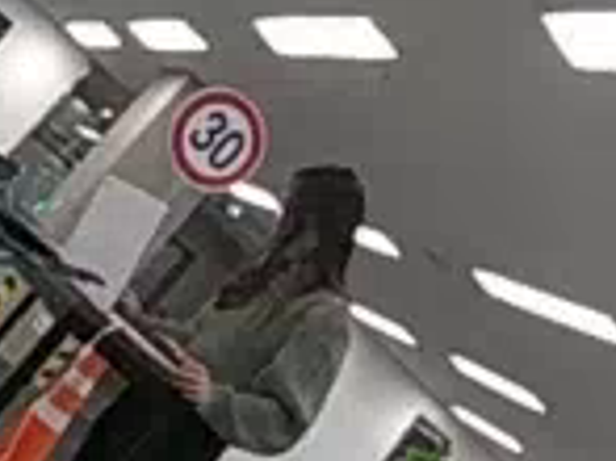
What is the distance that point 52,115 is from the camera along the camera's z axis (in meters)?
7.203

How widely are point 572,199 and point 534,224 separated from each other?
50.2cm

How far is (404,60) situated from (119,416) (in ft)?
8.534

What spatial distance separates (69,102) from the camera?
7.253 meters

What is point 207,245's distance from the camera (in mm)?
7628

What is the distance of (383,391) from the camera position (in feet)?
24.442

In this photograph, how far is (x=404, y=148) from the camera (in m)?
4.948

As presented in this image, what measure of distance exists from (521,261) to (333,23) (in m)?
1.796

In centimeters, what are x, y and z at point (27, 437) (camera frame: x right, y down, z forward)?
(-108.5, 79.8, 348.2)

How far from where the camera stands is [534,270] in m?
5.141

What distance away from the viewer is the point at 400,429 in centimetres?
746.0

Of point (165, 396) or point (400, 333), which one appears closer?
point (165, 396)

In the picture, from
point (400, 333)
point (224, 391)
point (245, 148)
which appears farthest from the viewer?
point (400, 333)

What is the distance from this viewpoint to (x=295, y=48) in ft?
15.775

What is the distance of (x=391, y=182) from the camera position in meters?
5.491

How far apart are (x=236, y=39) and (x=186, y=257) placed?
2.703m

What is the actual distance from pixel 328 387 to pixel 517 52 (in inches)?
76.47

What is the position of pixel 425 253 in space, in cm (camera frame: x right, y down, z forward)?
(77.2, 14.9, 613.0)

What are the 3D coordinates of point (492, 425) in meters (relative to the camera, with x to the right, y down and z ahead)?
(1.513, 1.609, 7.664)

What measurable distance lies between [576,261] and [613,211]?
700 millimetres

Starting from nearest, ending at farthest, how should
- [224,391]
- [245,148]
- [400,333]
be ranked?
[224,391] < [245,148] < [400,333]
